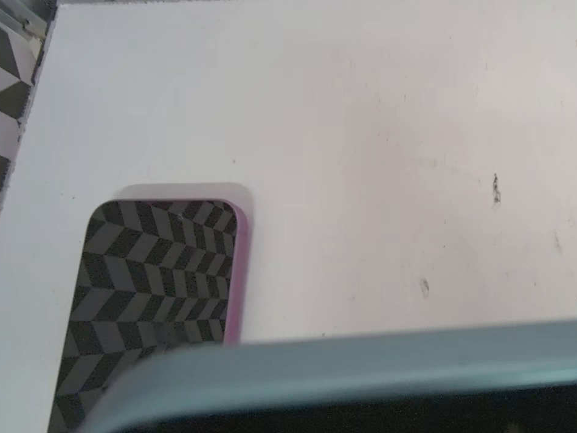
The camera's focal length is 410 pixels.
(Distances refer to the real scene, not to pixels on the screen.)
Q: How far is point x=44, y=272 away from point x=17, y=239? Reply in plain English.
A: Best guess: 2.5 cm.
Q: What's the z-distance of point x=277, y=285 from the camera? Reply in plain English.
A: About 19.3 cm.
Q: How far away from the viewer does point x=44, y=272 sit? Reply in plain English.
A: Depth: 24.3 cm.
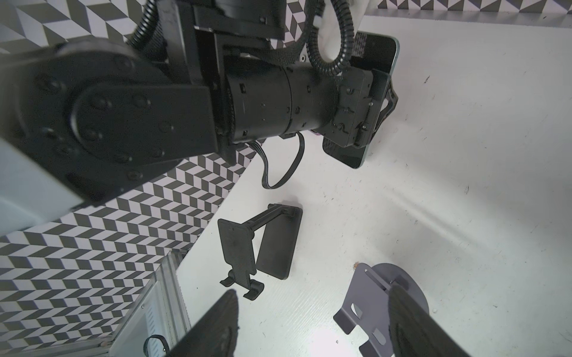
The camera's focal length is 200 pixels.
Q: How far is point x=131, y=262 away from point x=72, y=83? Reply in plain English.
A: Best guess: 55.2 cm.
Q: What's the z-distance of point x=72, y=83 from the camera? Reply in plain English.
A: About 8.1 cm.
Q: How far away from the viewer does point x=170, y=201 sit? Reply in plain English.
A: Depth: 46.4 cm.
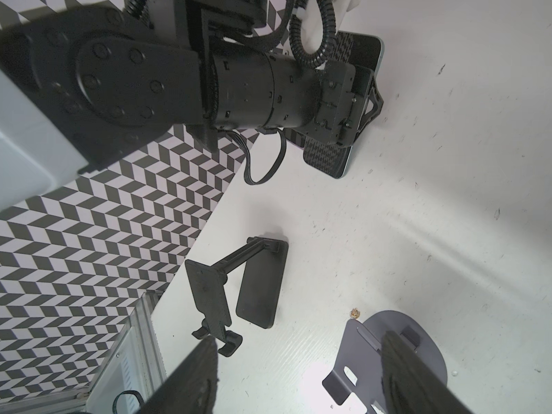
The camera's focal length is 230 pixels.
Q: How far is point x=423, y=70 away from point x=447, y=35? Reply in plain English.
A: Best guess: 4.6 cm.
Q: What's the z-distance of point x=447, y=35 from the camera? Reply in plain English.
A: About 27.6 cm.
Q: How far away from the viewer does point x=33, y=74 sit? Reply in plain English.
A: Depth: 10.8 cm.
